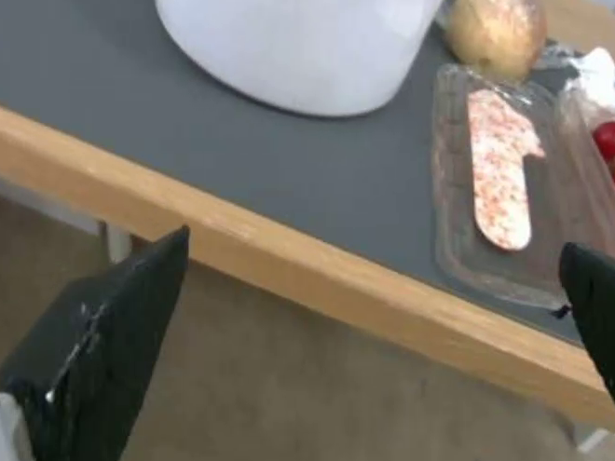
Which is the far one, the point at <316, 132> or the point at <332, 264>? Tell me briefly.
The point at <316, 132> is the more distant one.
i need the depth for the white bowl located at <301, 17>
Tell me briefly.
24.4 cm or so.
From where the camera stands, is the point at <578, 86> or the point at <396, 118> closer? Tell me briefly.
Closer: the point at <396, 118>
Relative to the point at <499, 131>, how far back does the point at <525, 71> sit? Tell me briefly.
Depth difference is 7.5 cm.
